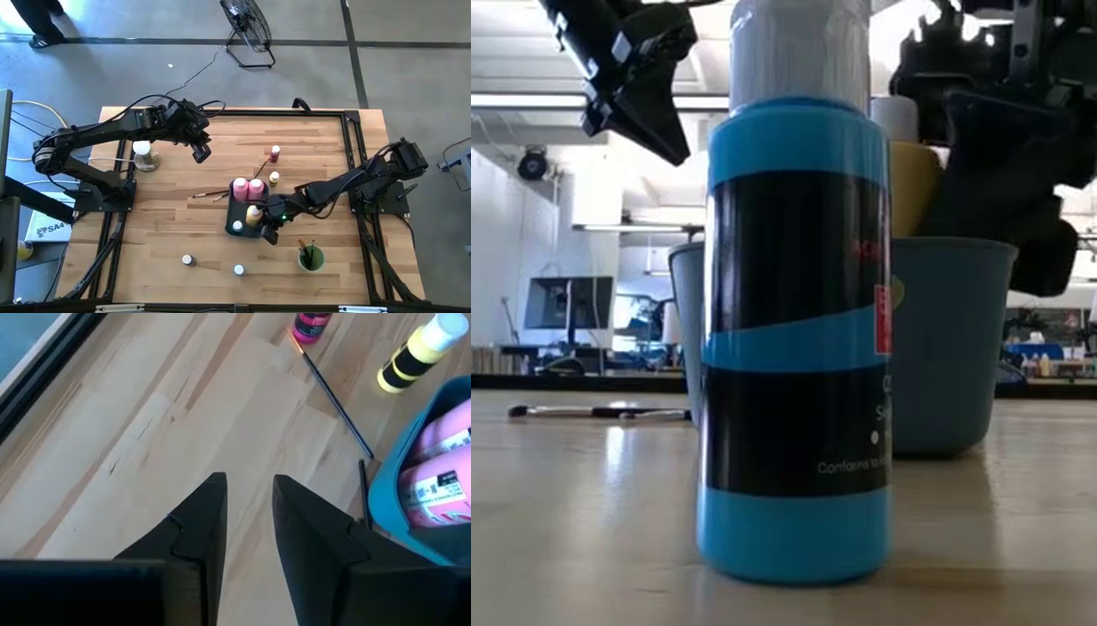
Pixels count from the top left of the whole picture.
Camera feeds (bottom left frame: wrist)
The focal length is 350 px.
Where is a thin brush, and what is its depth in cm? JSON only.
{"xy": [336, 405], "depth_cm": 35.5}
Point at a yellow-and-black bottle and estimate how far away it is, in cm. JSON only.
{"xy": [423, 352], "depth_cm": 29.5}
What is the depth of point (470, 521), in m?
0.23
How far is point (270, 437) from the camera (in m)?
0.34
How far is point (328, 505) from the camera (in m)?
0.08
